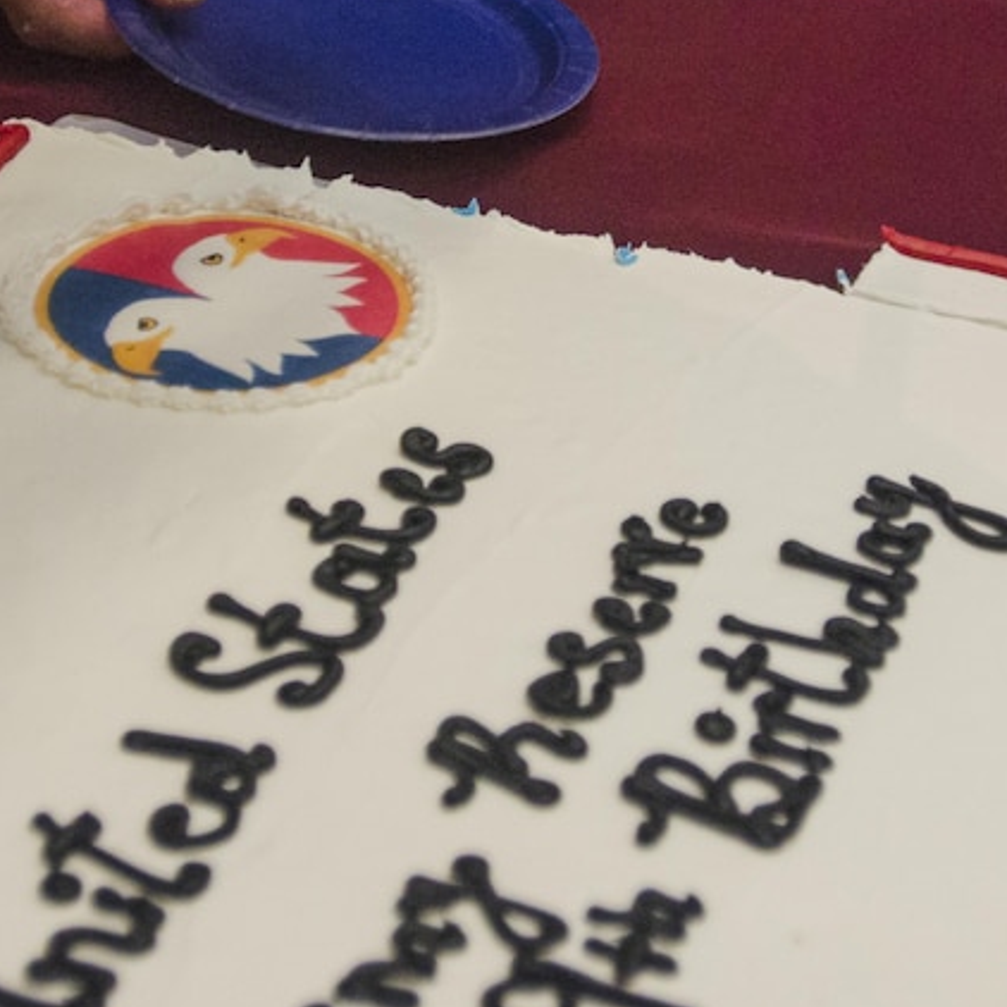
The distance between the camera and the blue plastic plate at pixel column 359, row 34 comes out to 117.2 cm.
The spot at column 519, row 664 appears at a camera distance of 89.8 cm.
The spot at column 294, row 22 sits 117.8 cm from the camera.
